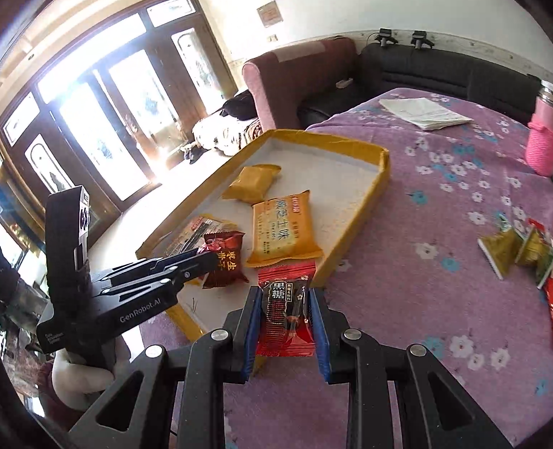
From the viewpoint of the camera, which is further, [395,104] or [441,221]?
[395,104]

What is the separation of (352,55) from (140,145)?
2.556 meters

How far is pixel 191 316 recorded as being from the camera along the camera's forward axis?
0.222 meters

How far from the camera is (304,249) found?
22.8cm

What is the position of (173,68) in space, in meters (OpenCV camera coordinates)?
(-1.374, -2.089, 2.164)

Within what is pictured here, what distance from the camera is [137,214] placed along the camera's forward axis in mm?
2307

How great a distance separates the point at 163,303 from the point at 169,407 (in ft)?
0.270

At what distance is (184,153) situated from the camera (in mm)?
2844

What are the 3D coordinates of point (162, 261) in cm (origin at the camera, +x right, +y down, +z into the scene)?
(-11.1, 3.5, 19.3)

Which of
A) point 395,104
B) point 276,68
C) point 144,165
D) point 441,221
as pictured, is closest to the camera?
point 441,221

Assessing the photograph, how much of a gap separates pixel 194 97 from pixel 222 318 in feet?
10.503

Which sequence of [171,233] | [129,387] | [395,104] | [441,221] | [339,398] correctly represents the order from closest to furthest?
1. [129,387]
2. [339,398]
3. [441,221]
4. [171,233]
5. [395,104]

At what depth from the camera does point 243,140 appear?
5.606 feet

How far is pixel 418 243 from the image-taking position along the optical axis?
204 millimetres

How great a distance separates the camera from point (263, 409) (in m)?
0.140

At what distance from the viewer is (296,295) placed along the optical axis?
11.6 cm

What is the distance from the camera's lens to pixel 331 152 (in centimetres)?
33.1

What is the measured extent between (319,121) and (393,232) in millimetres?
1214

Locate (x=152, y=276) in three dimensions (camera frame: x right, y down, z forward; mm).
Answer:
(-92, 38, 143)

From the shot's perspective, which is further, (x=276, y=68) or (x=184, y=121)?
(x=184, y=121)

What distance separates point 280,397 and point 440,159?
1.254 ft

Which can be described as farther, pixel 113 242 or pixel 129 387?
pixel 113 242

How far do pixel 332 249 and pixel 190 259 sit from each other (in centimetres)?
12.4
